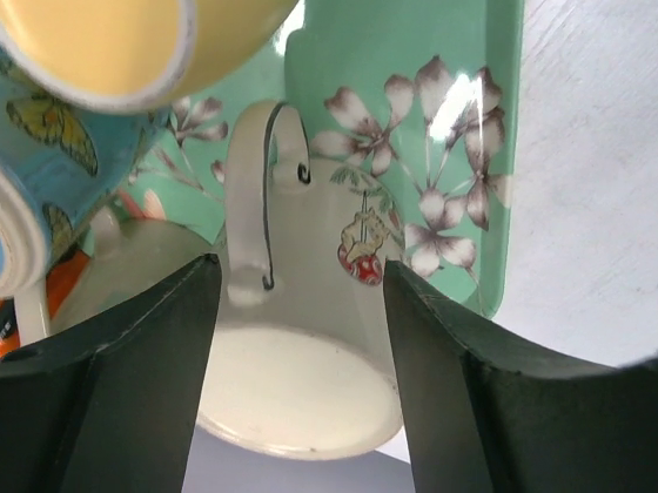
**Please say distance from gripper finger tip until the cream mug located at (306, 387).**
about 5.8cm

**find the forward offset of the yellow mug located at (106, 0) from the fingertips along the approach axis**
about 2.3cm

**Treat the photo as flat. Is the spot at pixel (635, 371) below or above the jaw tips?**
below

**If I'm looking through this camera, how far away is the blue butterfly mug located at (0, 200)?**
about 13.5cm

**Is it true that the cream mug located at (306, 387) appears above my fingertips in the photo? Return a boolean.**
false

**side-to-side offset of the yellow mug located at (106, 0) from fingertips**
left: 4.3cm

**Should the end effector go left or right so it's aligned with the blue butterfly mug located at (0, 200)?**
left

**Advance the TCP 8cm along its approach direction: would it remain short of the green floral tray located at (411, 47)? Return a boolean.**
true

